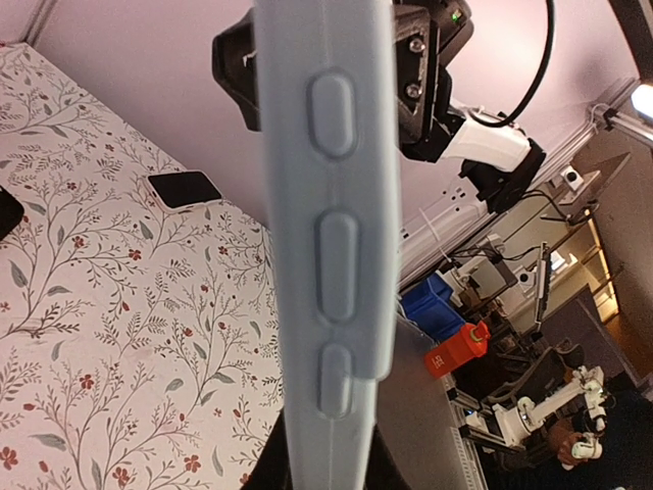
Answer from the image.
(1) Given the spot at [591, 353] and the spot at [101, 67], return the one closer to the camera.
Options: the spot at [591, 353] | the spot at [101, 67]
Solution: the spot at [101, 67]
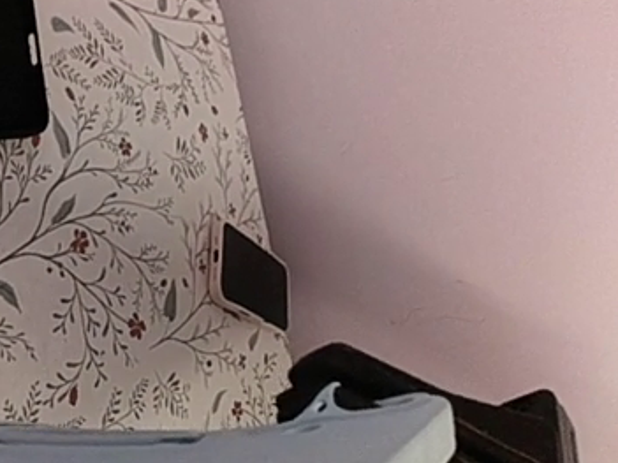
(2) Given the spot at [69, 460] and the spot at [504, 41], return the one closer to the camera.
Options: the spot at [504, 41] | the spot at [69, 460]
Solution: the spot at [69, 460]
